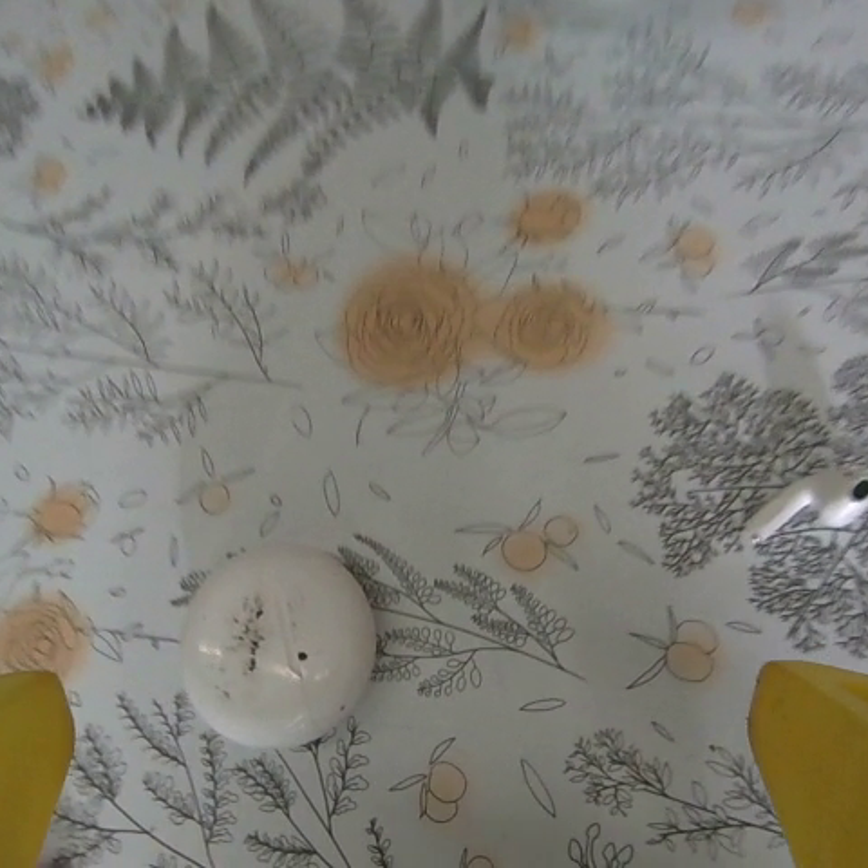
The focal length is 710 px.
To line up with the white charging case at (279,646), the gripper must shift left.
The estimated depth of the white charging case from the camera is 16.7 cm.
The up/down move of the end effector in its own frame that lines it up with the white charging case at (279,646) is 4.4 cm down.
